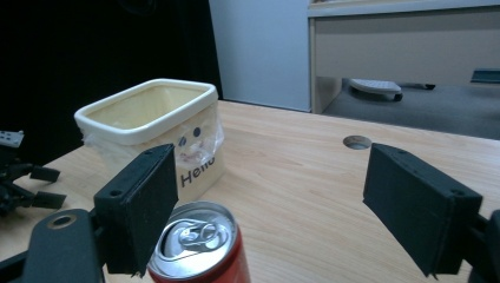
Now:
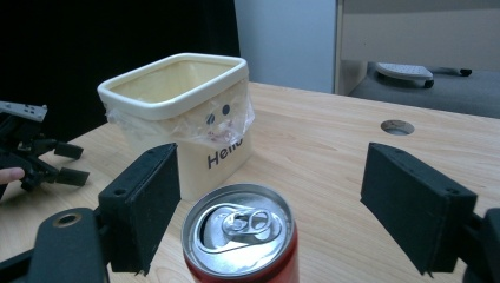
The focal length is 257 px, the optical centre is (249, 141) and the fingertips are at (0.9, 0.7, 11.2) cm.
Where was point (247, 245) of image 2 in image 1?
[198, 253]
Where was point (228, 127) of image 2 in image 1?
[199, 148]
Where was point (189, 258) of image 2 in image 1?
[149, 266]
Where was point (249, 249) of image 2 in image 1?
[199, 256]
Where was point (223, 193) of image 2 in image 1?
[184, 210]
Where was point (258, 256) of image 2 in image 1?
[206, 261]
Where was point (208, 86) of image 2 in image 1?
[178, 112]
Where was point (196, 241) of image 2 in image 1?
[157, 252]
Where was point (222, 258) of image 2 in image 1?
[177, 264]
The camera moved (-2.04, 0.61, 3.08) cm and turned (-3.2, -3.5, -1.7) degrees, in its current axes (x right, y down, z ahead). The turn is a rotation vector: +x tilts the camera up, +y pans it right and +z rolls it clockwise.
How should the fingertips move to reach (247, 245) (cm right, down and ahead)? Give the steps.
Same point in image 1: (198, 253)
Lens distortion: small
Corrected for the turn = (198, 253) rotated by (3.2, 3.5, 1.7) degrees = (212, 234)
Parallax in x = 212 - 247 = -35 px
Pixels from centre = 212 - 249 = -37 px
Depth = (focal length * move right - pixels from centre * move ahead) / parallax = (257 * (-2.04) - (-37) * 3.08) / (-35) = (-524.28 - (-113.96)) / (-35) = -410.32 / (-35) = 11.7 cm
Right of the camera = (x - centre x) * depth / focal length = (247 - 249) * 11.7 / 257 = -0.1 cm
Down from the camera = (y - centre y) * depth / focal length = (245 - 141) * 11.7 / 257 = 4.7 cm
Offset = (right, down, depth) - fingertips = (-0.1, 4.7, 11.7) - (0.9, 0.7, 11.2) = (-1.0, 4.0, 0.5) cm
Would closing now pinch that exact spot? no
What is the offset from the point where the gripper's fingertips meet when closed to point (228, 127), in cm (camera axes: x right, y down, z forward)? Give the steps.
Same point in image 1: (199, 148)
Lens distortion: small
Corrected for the turn = (199, 148) rotated by (3.2, 3.5, 1.7) degrees = (215, 132)
Parallax in x = 215 - 228 = -13 px
Pixels from centre = 215 - 249 = -34 px
Depth = (focal length * move right - pixels from centre * move ahead) / parallax = (257 * (-2.04) - (-34) * 3.08) / (-13) = (-524.28 - (-104.72)) / (-13) = -419.56 / (-13) = 32.3 cm
Right of the camera = (x - centre x) * depth / focal length = (228 - 249) * 32.3 / 257 = -2.6 cm
Down from the camera = (y - centre y) * depth / focal length = (127 - 141) * 32.3 / 257 = -1.8 cm
Offset = (right, down, depth) - fingertips = (-2.6, -1.8, 32.3) - (0.9, 0.7, 11.2) = (-3.5, -2.5, 21.1) cm
Would closing now pinch that exact spot? no
